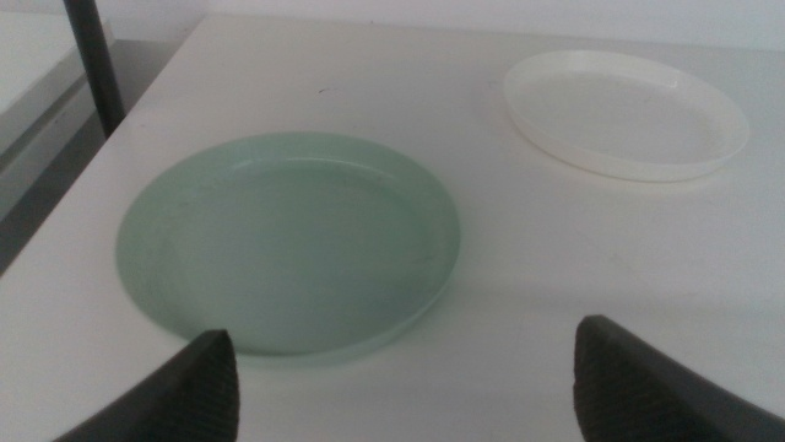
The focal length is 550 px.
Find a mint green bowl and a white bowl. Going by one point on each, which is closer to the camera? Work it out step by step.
Mint green bowl: at (287, 241), depth ≈ 32.3 cm
White bowl: at (626, 113), depth ≈ 46.7 cm
Comparison: 32.3 < 46.7
Answer: mint green bowl
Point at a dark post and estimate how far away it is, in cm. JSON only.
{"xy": [92, 60], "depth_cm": 38.2}
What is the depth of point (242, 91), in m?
0.466
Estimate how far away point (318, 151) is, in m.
0.391
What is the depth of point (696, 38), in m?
0.584
